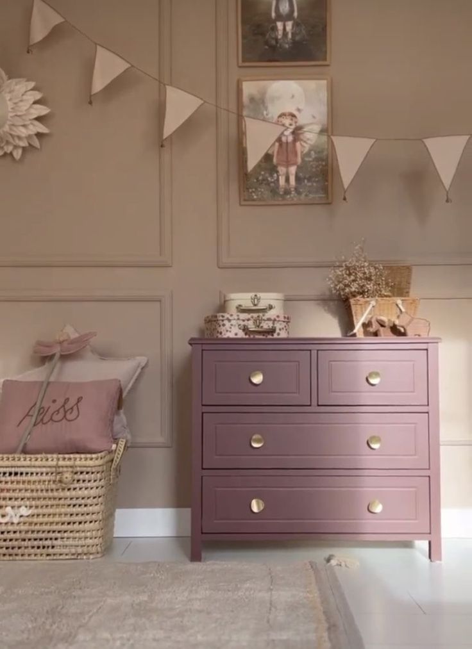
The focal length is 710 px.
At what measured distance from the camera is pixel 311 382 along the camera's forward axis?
8.64ft

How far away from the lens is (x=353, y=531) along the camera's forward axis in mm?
2580

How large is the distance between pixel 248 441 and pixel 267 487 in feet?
0.60

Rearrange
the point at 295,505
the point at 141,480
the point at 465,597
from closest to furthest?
the point at 465,597, the point at 295,505, the point at 141,480

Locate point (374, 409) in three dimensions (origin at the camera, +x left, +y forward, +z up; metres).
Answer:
(-0.51, 2.63, -0.32)

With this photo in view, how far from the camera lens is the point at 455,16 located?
125 inches

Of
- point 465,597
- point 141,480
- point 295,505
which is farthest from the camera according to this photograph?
point 141,480

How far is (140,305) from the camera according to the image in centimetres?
315

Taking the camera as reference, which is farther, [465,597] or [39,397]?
[39,397]

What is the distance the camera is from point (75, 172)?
318 cm

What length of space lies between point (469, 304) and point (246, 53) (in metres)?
1.50

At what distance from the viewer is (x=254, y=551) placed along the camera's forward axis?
2771 millimetres

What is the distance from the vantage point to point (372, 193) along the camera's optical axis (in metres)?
3.15

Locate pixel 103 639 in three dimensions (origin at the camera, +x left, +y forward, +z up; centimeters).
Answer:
(31, 167, -74)

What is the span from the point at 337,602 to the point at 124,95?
2329mm

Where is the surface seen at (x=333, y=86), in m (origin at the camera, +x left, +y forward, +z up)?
(-0.44, 3.17, 1.07)

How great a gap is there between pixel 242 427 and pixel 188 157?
50.7 inches

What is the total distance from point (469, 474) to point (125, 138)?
2.13 m

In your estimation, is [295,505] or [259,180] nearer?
[295,505]

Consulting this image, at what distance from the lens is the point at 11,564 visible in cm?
252

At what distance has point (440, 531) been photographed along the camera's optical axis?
260 cm

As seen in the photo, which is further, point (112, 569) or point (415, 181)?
point (415, 181)

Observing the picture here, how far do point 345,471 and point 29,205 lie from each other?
1.81m
